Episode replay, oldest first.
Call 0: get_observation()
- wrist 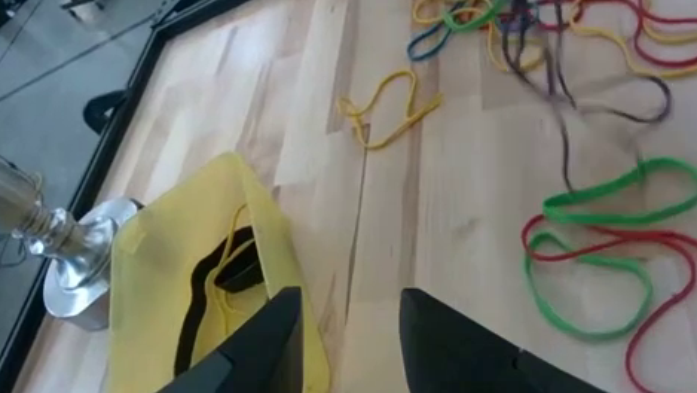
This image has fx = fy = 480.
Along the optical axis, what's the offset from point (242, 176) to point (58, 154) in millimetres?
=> Seen from the camera, point (58, 154) lies further off than point (242, 176) by about 2458 mm.
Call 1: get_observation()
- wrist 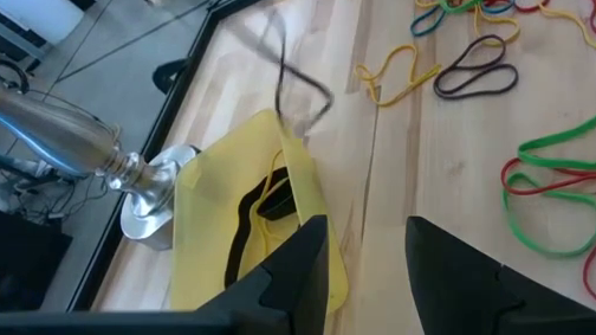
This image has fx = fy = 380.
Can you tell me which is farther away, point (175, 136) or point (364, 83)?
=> Comparing point (364, 83) and point (175, 136), the more distant object is point (175, 136).
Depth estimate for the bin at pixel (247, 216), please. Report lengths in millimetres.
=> Looking through the camera, the bin at pixel (247, 216) is about 385 mm away.
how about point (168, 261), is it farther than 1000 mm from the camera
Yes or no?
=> no
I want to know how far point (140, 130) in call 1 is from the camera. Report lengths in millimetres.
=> Point (140, 130) in call 1 sits 2778 mm from the camera.
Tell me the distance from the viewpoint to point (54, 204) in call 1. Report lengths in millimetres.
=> Point (54, 204) in call 1 appears at a camera distance of 3037 mm.
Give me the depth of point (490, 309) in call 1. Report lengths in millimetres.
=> The camera is separated from point (490, 309) in call 1 by 58 mm.
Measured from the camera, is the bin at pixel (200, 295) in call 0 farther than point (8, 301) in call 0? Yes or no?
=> no
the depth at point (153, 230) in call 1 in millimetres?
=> The picture puts point (153, 230) in call 1 at a depth of 431 mm.
